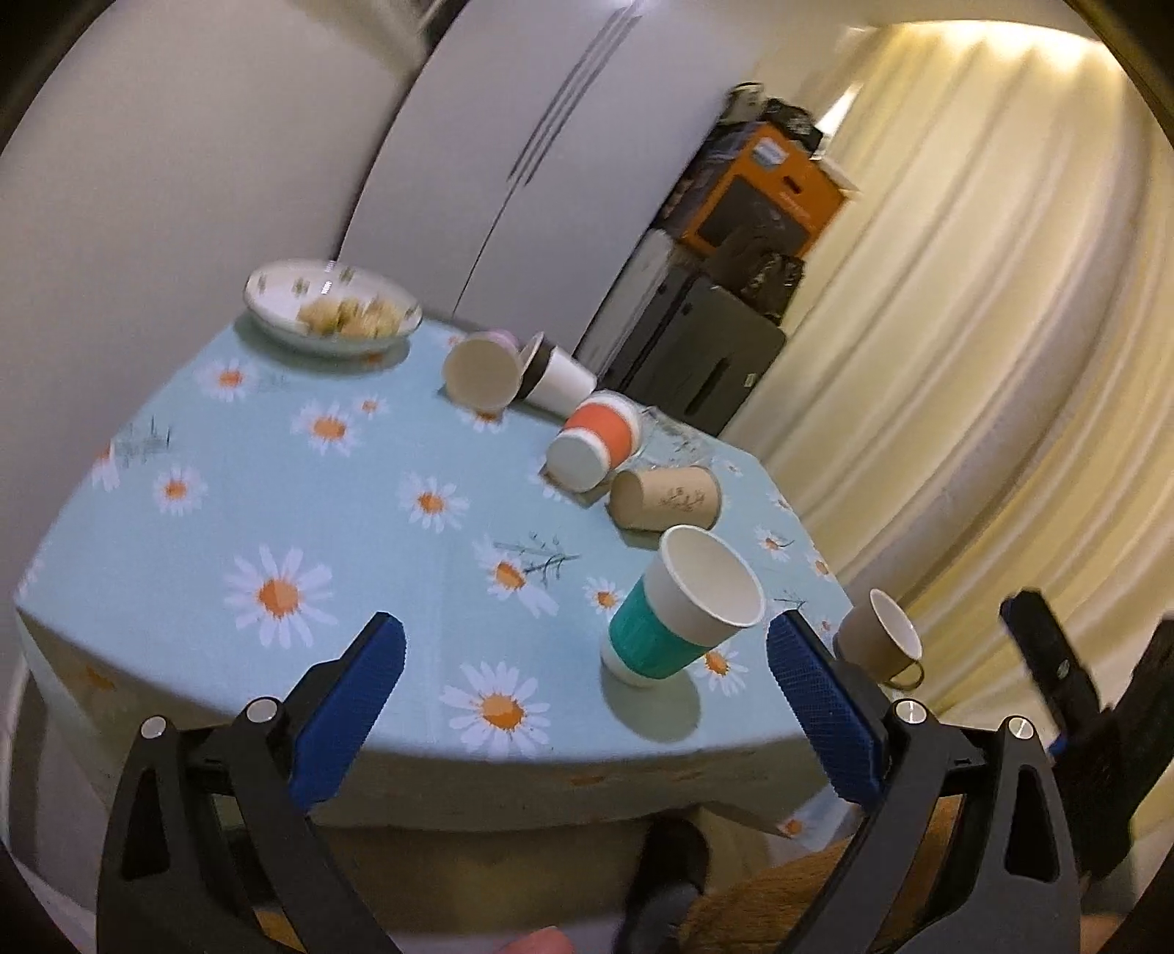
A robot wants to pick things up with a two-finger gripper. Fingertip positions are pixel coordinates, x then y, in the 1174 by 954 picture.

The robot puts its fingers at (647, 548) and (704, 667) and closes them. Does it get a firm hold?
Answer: Yes

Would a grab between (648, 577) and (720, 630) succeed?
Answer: No

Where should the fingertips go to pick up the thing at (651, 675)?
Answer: [[635, 552], [737, 654]]

